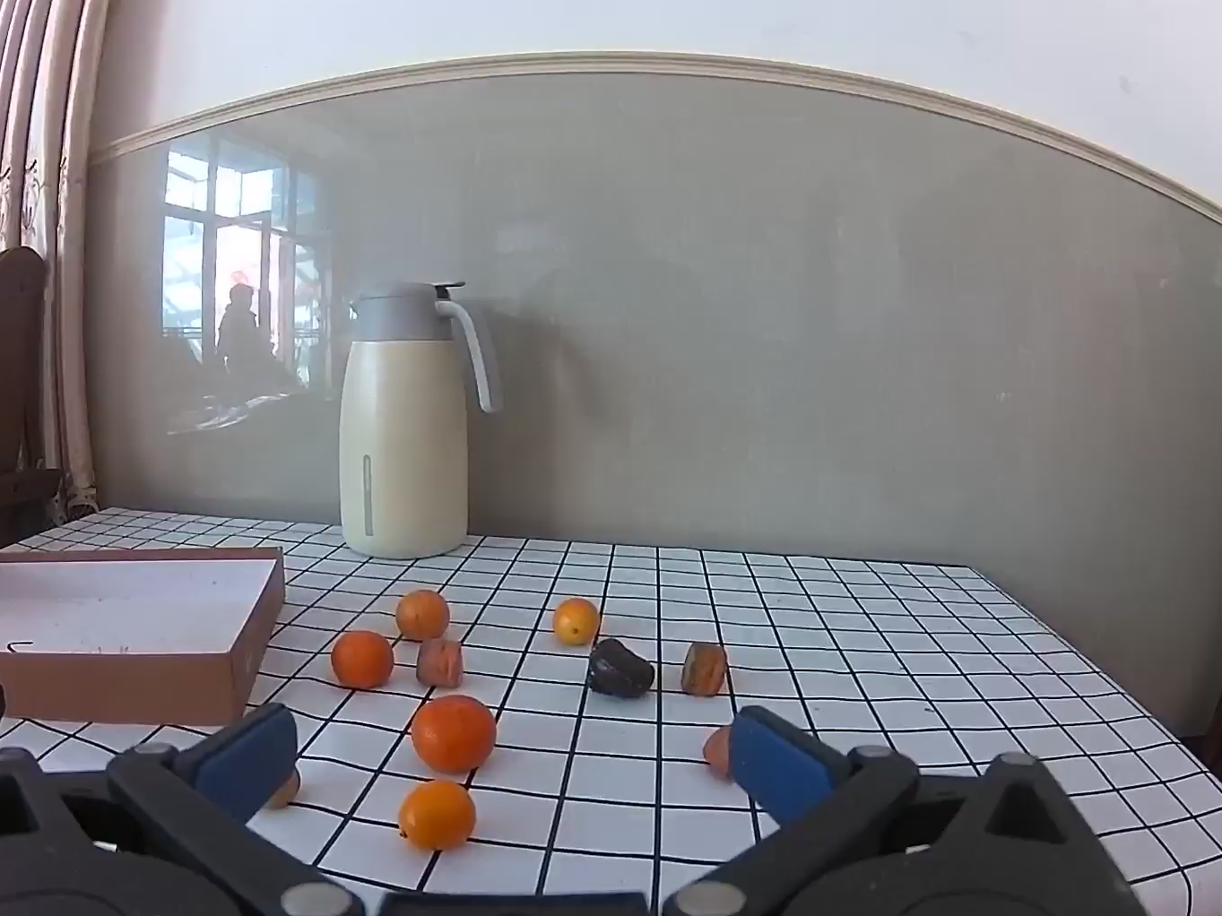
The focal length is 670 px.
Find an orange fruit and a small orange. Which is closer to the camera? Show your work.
Orange fruit: at (454, 730), depth: about 32.1 cm
Small orange: at (359, 653), depth: about 40.5 cm
Comparison: 32.1 < 40.5
Answer: orange fruit
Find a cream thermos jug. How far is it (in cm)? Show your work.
Location: (404, 402)
Opposite edges: (413, 557), (423, 283)
Size in pixels = sqrt((423 - 413)^2 + (557 - 283)^2) = 274 px
True size: about 27.1 cm
Distance = focal length * true size / size in pixels = 670 * 27.1 / 274 = 66.3 cm
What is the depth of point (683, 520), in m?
0.74
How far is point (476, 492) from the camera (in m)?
0.78
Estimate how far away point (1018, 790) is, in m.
0.07
